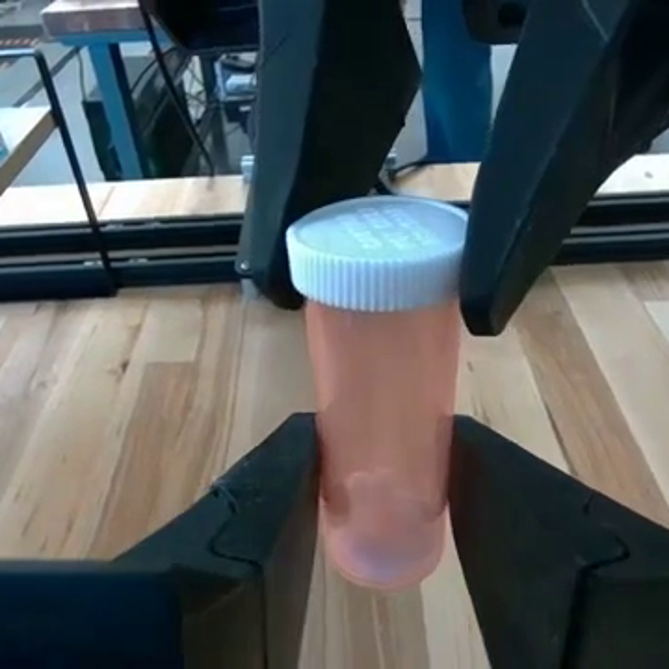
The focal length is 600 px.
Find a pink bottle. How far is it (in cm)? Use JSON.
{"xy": [376, 248], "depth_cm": 7.9}
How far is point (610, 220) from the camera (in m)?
0.48
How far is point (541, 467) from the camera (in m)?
0.08
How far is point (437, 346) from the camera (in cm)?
8.5
